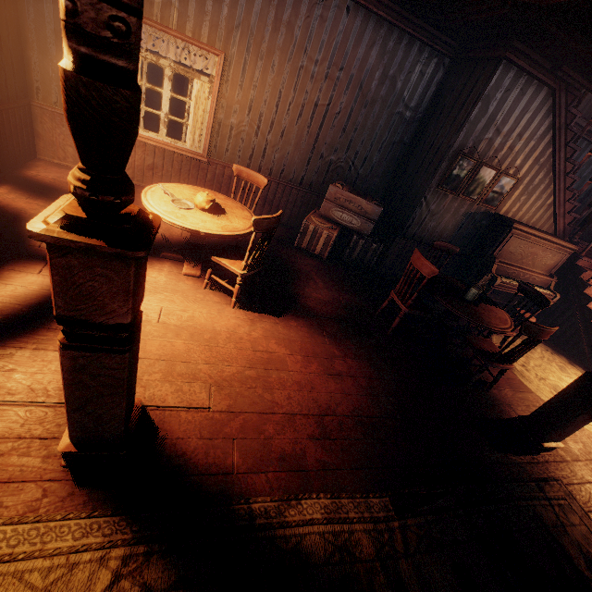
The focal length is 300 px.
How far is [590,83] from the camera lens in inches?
175

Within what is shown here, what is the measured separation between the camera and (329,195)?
5.59m

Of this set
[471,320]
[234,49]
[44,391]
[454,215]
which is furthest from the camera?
[454,215]

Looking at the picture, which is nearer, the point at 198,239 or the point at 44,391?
the point at 44,391

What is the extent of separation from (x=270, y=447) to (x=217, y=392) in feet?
2.15

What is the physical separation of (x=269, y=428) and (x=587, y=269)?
7.71m

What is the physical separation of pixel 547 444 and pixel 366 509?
252 centimetres

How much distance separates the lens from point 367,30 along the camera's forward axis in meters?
4.83

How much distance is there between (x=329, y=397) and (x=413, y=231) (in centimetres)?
411

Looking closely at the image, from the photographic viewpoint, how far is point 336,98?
17.5ft

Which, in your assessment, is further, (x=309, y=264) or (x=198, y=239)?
(x=309, y=264)

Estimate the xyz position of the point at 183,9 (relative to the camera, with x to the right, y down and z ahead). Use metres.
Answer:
(-1.64, -4.17, 4.31)

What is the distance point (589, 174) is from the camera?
7277 mm

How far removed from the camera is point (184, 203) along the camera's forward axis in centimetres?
360

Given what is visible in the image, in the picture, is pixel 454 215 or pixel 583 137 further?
pixel 583 137

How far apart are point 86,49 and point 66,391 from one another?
1.49 metres

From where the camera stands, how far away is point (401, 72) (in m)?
5.28

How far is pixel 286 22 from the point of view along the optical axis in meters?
4.60

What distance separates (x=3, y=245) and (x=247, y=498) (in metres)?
3.57

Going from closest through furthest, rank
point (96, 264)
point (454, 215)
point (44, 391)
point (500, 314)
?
point (96, 264) < point (44, 391) < point (500, 314) < point (454, 215)

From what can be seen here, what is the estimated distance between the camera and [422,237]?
594 cm

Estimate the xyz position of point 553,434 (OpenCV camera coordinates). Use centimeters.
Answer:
(284, 153, 327)

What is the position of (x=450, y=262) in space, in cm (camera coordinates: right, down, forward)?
(336, -73, 642)
